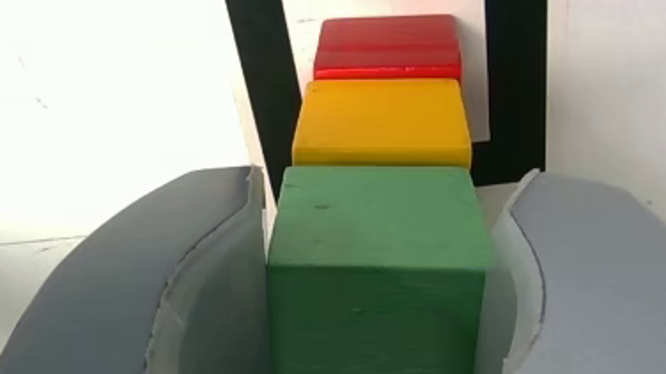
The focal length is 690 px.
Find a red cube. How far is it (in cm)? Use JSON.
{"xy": [378, 46], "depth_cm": 19.7}
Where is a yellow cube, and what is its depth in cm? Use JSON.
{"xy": [397, 121], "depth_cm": 15.9}
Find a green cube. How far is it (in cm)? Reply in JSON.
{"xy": [365, 312], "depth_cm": 11.5}
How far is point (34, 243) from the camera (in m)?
0.295
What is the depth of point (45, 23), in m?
0.235
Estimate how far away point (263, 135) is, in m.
0.249
